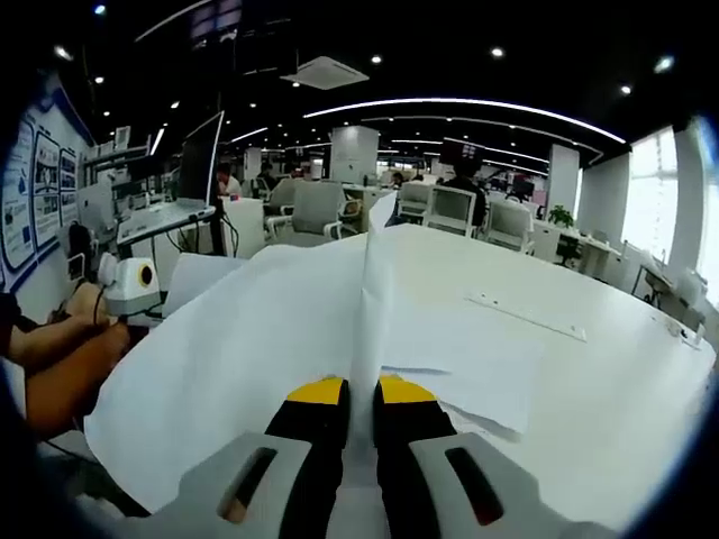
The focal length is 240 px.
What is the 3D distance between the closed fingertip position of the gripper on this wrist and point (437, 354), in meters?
0.199

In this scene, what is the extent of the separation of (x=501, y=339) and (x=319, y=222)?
1.898 meters

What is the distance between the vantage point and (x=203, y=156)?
1.475 ft

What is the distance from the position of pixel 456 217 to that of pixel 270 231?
174.8 cm

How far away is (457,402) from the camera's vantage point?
8.57 inches

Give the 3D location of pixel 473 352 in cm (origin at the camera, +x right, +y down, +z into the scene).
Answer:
(16.2, 11.4, 29.6)

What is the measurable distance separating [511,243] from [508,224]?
19.8 cm

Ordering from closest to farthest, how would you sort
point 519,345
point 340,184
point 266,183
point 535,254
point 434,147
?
point 519,345, point 340,184, point 535,254, point 266,183, point 434,147

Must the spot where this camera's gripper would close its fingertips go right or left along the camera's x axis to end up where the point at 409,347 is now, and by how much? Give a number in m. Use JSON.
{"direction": "right", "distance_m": 0.057}

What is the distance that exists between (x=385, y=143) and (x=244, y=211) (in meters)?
5.244

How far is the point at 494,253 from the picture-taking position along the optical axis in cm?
78.0

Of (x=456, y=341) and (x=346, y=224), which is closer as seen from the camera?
(x=456, y=341)

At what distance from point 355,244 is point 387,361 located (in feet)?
1.647

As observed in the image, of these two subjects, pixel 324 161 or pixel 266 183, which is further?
pixel 324 161

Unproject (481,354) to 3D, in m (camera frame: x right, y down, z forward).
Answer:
(0.173, 0.117, 0.291)

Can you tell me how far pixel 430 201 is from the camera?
218.6 centimetres

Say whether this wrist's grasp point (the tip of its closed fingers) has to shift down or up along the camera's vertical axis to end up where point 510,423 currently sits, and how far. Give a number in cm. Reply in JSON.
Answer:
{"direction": "down", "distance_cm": 10.9}

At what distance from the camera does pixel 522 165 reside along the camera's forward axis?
4817 millimetres

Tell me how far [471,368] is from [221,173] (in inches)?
139.74

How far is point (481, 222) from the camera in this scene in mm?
2142

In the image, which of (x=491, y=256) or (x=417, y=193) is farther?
(x=417, y=193)

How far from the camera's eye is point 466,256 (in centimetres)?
71.4

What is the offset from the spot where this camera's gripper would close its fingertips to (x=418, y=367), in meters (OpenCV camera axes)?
(0.062, 0.064, 0.144)

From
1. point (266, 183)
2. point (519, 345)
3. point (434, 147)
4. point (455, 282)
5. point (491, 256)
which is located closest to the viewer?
point (519, 345)

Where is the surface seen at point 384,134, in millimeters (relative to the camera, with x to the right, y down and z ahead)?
(679, -3785, 5645)

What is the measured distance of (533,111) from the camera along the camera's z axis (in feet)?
7.516

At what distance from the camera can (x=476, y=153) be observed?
2.444 metres
